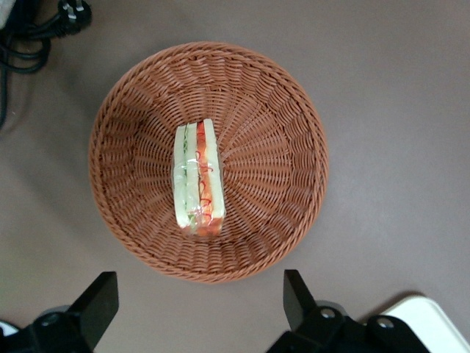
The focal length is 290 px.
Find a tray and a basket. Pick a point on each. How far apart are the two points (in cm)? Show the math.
Tray: at (429, 323), depth ≈ 41.2 cm
Basket: at (283, 147), depth ≈ 38.1 cm
Difference across the image ≈ 33.3 cm
Depth difference = 41.2 - 38.1 = 3.1 cm
Distance = sqrt(difference across the image^2 + depth difference^2) = sqrt(33.3^2 + 3.1^2) = 33.4 cm
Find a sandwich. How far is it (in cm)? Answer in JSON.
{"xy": [197, 181], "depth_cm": 32.0}
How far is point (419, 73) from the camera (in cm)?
36.7
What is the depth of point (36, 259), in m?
0.433
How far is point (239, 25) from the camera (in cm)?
37.0
